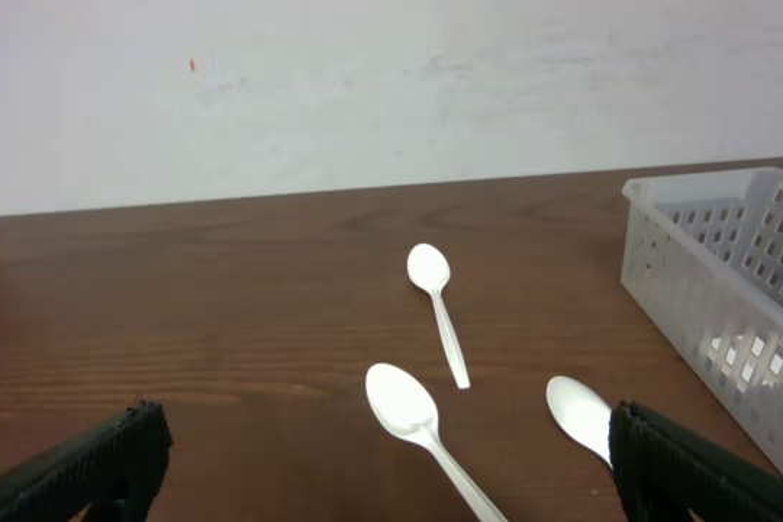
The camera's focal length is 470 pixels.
Gripper fingertips — closer to the white plastic spoon at (580, 412) or the basket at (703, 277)?

white plastic spoon

